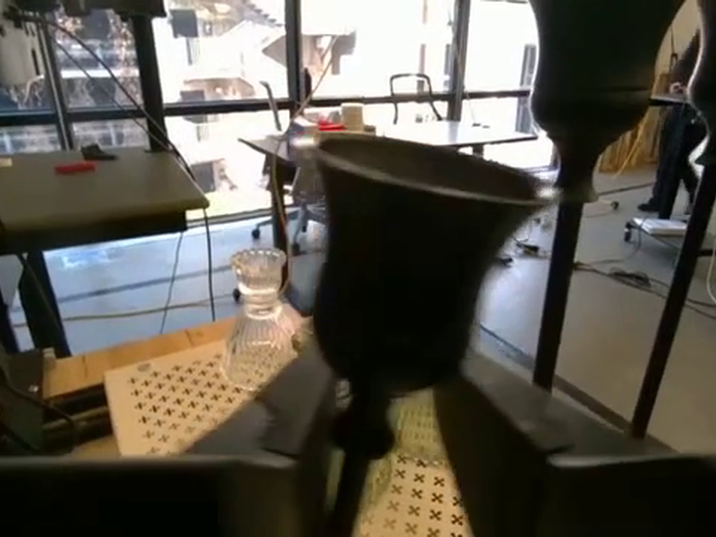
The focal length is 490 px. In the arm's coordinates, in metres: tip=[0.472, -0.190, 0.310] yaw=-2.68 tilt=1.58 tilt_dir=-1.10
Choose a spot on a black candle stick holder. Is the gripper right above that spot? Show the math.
Black candle stick holder: at (415, 255)
Going straight down, the gripper lands: below the picture
Gap right in the picture ≈ 0.000 m
Gap up in the picture ≈ -0.029 m, after correcting for the viewing angle (in raw pixels, the point is above the landing spot)
Picture right, in the arm's axes = (cos(yaw), sin(yaw)) = (cos(-2.68), sin(-2.68)) = (-0.895, -0.445)
Picture up, in the arm's axes = (-sin(yaw), cos(yaw)) = (0.445, -0.895)
Move = gap right × picture right + gap up × picture up = 0.000 × (-0.895, -0.445) + (-0.029) × (0.445, -0.895) = (-0.013, 0.026) m
New position = tip + move = (0.472, -0.190) + (-0.013, 0.026) = (0.459, -0.164) m
Length of the move = √((-0.013)² + 0.026²) = 0.029 m
Lined up (within 0.02 m)? 0.029 ≥ 0.02, so no
